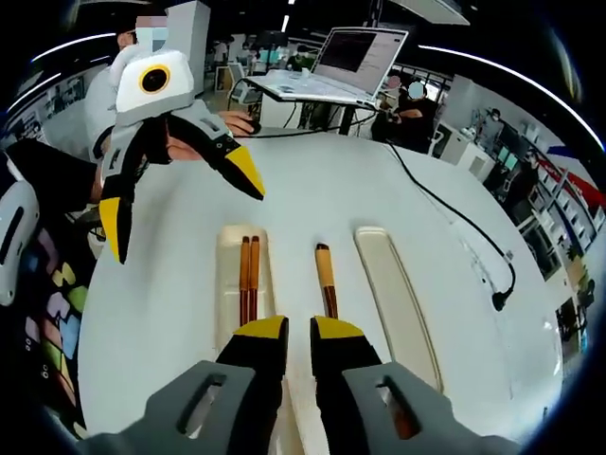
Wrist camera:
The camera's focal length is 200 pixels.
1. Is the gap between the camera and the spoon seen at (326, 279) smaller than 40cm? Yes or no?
Yes
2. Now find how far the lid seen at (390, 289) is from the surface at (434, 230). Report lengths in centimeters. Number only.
17.3
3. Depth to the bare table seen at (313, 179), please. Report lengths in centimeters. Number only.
32.7
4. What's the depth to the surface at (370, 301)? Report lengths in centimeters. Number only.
19.2
